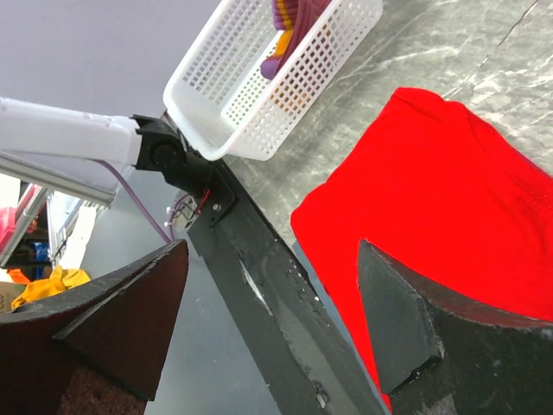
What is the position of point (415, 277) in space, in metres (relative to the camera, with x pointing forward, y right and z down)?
(0.100, 0.039, 0.021)

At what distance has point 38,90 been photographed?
2.108 ft

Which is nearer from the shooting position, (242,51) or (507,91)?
(507,91)

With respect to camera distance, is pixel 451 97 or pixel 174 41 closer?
pixel 451 97

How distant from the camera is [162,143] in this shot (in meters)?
0.49

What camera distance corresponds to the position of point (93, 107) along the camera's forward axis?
0.71 m

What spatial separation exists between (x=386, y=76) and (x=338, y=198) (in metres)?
0.19

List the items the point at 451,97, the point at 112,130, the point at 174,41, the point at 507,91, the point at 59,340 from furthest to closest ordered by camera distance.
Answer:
the point at 174,41 → the point at 112,130 → the point at 451,97 → the point at 507,91 → the point at 59,340

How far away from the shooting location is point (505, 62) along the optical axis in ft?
1.15

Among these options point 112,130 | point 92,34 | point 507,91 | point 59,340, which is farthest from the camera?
point 92,34

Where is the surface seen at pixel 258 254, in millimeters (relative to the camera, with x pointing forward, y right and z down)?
(475, -34, 68)

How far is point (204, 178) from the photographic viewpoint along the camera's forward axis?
0.57m

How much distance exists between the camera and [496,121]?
1.112 ft

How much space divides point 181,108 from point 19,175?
0.41 meters

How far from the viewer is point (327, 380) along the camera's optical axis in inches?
14.07

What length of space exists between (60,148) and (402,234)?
41.1 cm

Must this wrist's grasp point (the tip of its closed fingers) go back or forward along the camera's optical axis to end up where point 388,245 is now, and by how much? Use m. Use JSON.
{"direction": "forward", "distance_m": 0.170}

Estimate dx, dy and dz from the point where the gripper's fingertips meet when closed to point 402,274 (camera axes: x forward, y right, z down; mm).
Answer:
(-47, 41, 2)

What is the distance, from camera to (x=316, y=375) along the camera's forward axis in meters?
0.37

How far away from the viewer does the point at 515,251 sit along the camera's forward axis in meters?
0.26

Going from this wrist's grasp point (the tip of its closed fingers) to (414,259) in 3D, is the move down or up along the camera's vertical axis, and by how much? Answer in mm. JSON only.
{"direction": "down", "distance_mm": 29}

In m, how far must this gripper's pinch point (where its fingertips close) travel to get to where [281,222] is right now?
0.32

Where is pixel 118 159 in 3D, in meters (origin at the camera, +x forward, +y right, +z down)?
(0.461, -0.225, -0.063)

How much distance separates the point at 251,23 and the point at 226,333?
510 mm

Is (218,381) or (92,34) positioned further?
(92,34)

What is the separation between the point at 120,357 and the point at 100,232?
82.7 cm

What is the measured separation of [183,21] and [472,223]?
68.1 cm
